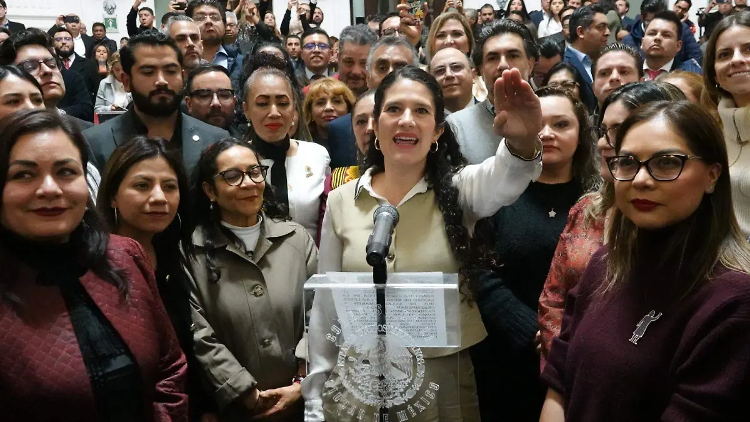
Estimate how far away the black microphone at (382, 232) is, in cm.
121.9
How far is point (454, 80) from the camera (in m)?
3.275
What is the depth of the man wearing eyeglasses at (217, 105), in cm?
347.5
